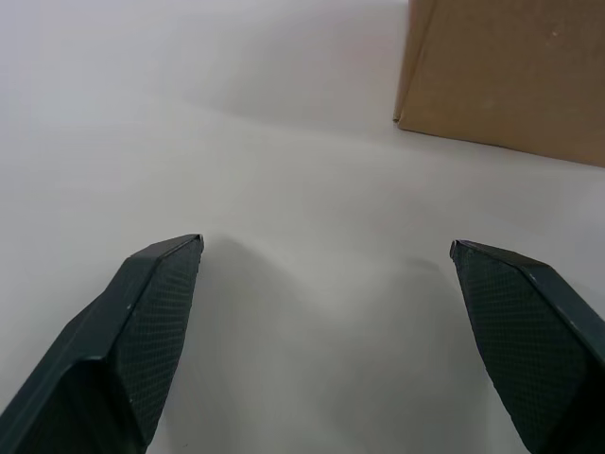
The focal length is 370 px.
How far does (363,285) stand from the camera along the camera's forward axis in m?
0.104

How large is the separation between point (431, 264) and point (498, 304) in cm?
2.9

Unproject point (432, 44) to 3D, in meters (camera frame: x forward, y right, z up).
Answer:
(0.100, 0.035, 0.049)

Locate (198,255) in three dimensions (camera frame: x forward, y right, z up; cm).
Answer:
(9.1, -2.5, -0.7)

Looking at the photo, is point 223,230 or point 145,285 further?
point 223,230

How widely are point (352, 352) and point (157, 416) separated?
0.047 m

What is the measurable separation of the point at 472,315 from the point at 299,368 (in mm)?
44

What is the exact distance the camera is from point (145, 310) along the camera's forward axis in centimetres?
6.5

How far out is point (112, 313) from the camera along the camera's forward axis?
0.060 m

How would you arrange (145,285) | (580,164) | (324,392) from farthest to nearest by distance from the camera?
1. (580,164)
2. (324,392)
3. (145,285)

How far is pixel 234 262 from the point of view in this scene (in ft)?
0.352

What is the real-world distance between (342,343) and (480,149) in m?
0.087

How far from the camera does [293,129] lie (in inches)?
5.25

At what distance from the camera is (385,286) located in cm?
10.3

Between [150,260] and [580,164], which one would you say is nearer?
[150,260]

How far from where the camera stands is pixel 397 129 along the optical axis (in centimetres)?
13.6

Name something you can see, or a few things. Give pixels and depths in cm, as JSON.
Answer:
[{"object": "box", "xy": [507, 77], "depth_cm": 10.4}]

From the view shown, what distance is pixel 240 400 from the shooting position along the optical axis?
0.089 meters
